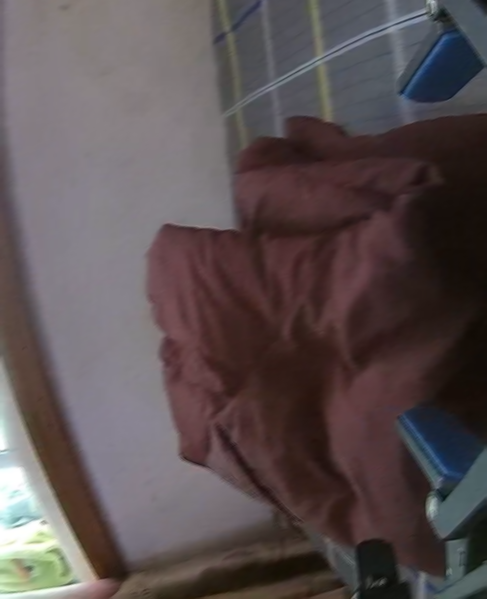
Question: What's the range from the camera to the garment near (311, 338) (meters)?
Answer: 0.232

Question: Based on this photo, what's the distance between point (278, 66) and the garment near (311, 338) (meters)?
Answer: 0.361

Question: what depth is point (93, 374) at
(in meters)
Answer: 0.792

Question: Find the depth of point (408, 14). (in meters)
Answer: 0.268

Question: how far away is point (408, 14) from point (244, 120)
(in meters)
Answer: 0.351

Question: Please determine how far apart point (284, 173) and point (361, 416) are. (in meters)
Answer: 0.130

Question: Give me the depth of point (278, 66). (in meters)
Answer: 0.470

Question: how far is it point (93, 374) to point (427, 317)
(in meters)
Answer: 0.713

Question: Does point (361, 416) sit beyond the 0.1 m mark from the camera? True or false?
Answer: true

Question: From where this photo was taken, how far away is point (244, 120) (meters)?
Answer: 0.598

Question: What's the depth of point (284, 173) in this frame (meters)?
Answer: 0.242

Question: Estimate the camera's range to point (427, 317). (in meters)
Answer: 0.175

